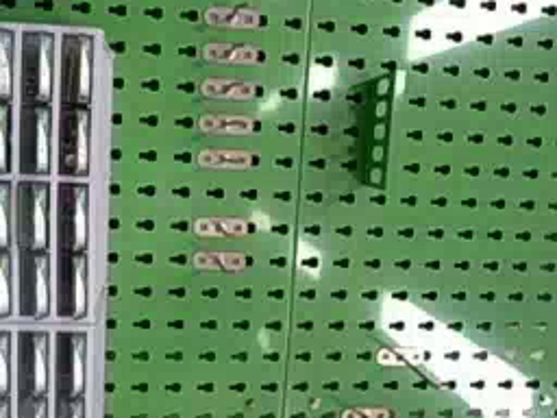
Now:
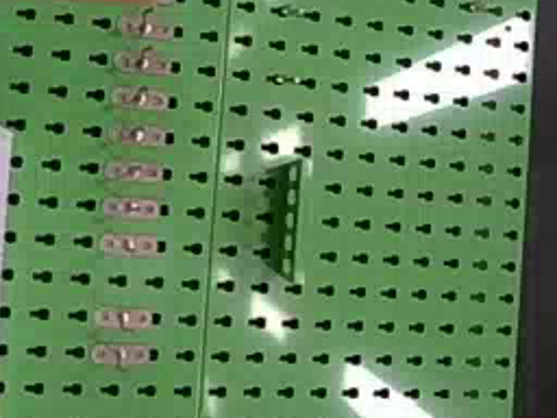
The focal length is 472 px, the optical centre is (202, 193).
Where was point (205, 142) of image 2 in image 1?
[295, 59]
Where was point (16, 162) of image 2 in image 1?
[118, 83]
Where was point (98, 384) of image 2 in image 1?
[200, 287]
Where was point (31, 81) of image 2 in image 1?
[128, 4]
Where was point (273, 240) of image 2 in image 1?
[359, 152]
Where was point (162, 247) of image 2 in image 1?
[255, 161]
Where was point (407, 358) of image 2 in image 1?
[484, 263]
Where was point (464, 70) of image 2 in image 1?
out of view
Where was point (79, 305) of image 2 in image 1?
[180, 216]
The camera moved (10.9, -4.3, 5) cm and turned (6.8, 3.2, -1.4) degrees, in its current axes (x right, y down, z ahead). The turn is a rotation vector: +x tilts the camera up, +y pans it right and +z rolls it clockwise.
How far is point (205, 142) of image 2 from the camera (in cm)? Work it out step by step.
Same point in image 1: (295, 59)
Lens distortion: small
Without the rotation = (295, 59) rotated by (-6.8, -3.2, 1.4) degrees = (268, 121)
Parallax in x = 268 − 205 = 63 px
Pixels from centre = 268 − 202 = 66 px
Depth = (focal length × move right − pixels from centre × move ahead) ÷ parallax = (472 × 10.9 − 66 × 5) ÷ 63 = (5144.8 − 330) ÷ 63 = 4814.8 ÷ 63 = 76.4 cm
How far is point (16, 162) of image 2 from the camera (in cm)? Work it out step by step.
Same point in image 1: (118, 83)
Lens distortion: small
Without the rotation = (118, 83) rotated by (-6.8, -3.2, 1.4) degrees = (95, 138)
Parallax in x = 95 − 16 = 79 px
Pixels from centre = 95 − 202 = -107 px
Depth = (focal length × move right − pixels from centre × move ahead) ÷ parallax = (472 × 10.9 − (-107) × 5) ÷ 79 = (5144.8 − (-535)) ÷ 79 = 5679.8 ÷ 79 = 71.9 cm
